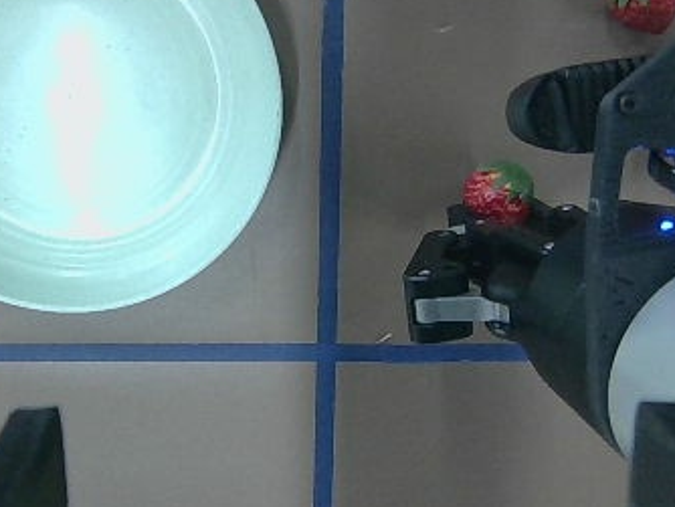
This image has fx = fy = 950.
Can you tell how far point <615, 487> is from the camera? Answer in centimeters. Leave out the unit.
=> 52.7
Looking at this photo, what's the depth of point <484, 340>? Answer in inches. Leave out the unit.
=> 19.3
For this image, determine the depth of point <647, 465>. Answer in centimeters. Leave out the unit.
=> 14.3
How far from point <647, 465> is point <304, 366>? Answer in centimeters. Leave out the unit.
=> 35.4
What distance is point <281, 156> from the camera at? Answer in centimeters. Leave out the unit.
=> 44.8
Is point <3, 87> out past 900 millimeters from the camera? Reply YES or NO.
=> NO
